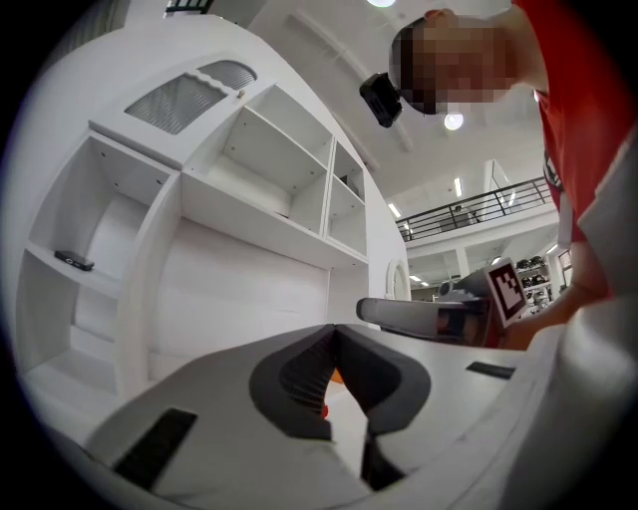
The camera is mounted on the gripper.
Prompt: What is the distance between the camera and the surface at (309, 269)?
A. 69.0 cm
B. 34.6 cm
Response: A.

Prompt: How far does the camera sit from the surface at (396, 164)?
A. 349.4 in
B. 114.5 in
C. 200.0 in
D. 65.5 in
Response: B.

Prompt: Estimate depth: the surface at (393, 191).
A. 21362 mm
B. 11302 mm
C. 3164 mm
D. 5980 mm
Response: C.

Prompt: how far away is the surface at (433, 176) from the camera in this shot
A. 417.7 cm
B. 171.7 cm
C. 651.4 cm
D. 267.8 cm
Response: D.

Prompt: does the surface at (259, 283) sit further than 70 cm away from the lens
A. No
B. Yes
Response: A.

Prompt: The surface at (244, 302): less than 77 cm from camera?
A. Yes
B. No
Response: A.

